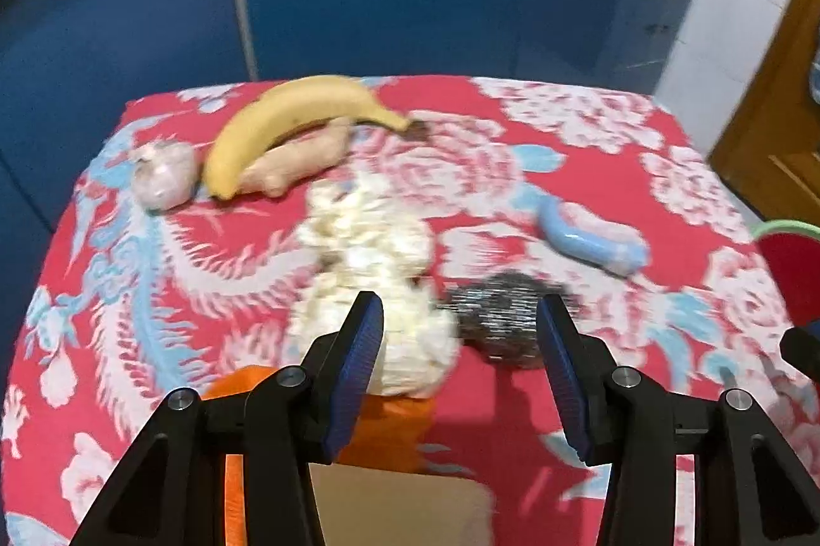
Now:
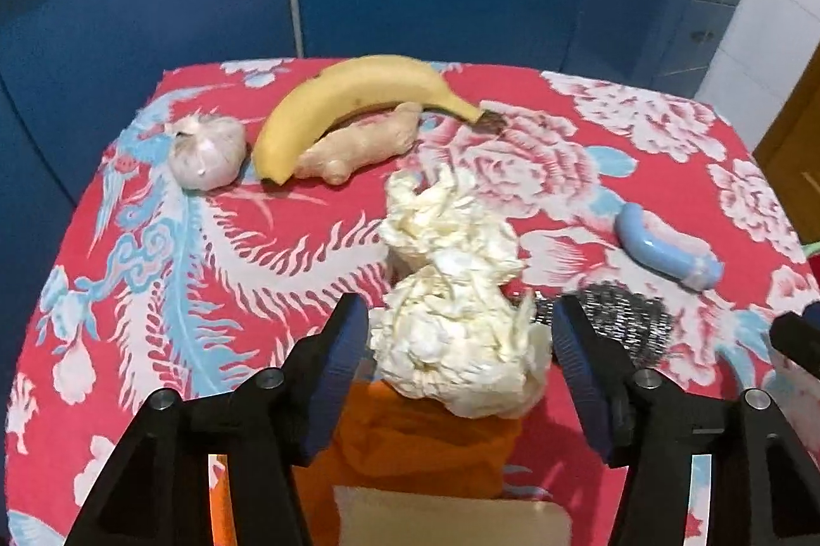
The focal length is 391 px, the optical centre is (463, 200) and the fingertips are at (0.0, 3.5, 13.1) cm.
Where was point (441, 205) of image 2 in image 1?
[356, 209]
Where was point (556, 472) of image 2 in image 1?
[475, 451]
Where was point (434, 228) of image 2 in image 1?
[351, 229]
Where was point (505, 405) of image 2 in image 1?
[412, 384]
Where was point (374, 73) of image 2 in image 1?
[309, 92]
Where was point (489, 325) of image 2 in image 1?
[394, 312]
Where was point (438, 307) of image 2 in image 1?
[347, 297]
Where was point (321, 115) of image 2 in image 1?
[262, 135]
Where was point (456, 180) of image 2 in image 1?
[371, 186]
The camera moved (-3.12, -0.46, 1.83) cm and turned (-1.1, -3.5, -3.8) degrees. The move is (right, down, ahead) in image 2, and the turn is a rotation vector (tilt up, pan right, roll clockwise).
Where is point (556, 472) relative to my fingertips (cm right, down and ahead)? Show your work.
Match in image 1: (475, 451)
Lens distortion: too large to triangulate
Depth: about 13.3 cm
Right of the camera: about 4.0 cm
Down from the camera: about 11.6 cm
Offset = (right, down, depth) - fingertips = (4.0, 11.6, 13.3) - (0.0, 3.5, 13.1) = (4.0, 8.1, 0.2) cm
If I closed now, would that point be between the fingertips? no
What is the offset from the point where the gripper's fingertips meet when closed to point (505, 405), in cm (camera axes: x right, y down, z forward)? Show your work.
Match in image 1: (412, 384)
Lens distortion: too large to triangulate
Depth: about 12.5 cm
Right of the camera: about 1.5 cm
Down from the camera: about 7.3 cm
Offset = (right, down, depth) - fingertips = (1.5, 7.3, 12.5) - (0.0, 3.5, 13.1) = (1.5, 3.8, -0.6) cm
If I closed now, would that point be between the fingertips? no
